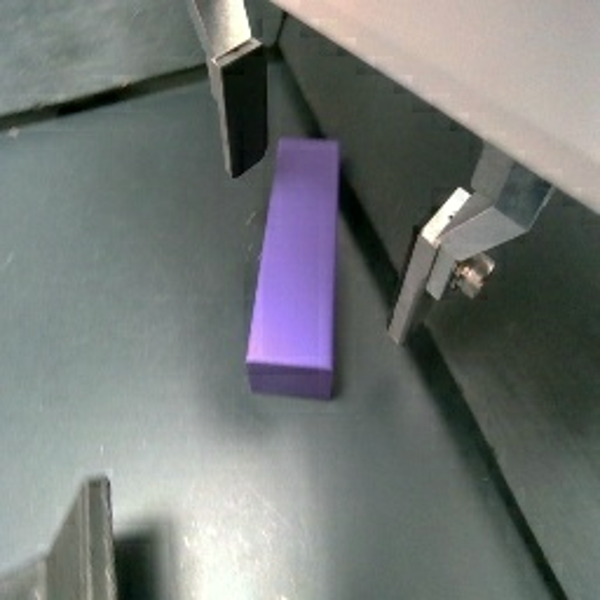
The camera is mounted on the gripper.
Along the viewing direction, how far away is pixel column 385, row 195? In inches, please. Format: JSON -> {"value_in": 6.8}
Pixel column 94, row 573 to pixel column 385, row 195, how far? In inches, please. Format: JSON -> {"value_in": 6.0}
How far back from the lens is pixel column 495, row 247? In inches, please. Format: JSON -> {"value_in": 5.4}
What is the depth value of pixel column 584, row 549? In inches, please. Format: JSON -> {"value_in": 4.2}
